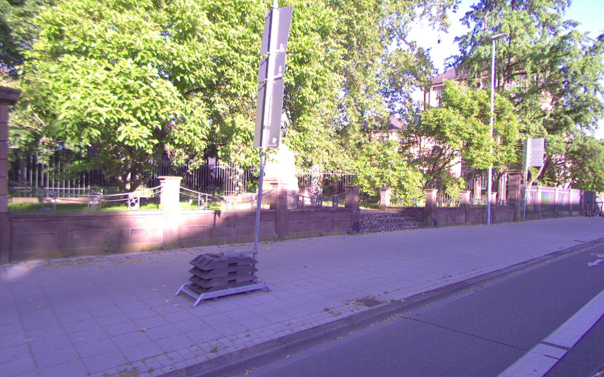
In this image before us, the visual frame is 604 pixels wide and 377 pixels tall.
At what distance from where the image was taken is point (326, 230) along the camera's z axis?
1100cm

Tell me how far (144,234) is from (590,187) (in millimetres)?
40685

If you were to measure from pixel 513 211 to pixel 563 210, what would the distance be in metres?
9.23

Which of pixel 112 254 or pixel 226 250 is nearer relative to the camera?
pixel 112 254

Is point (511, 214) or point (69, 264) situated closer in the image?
point (69, 264)

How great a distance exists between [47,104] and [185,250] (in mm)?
3461

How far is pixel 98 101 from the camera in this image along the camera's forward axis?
223 inches

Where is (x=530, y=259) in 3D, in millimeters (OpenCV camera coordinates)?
(5176, 1550, 8634)

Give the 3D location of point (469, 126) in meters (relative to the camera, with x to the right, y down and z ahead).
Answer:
(7.49, -2.66, 17.08)

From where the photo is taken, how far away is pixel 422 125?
62.0 ft

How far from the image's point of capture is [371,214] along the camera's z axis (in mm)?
14124

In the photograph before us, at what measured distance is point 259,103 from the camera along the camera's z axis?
5496 millimetres

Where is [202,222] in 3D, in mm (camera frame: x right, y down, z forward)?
(-2227, 721, 8346)

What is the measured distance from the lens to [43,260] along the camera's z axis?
6127mm

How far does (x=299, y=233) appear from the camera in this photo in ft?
33.7

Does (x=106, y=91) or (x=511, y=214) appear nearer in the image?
(x=106, y=91)

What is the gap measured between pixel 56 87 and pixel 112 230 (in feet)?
8.49

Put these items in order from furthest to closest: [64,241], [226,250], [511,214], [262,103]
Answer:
[511,214] → [226,250] → [64,241] → [262,103]

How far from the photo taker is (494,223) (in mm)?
17619

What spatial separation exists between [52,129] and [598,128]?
128ft

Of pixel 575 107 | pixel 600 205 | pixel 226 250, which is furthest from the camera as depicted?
pixel 600 205

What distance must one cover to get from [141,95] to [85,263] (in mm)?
2817

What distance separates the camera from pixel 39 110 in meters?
6.00
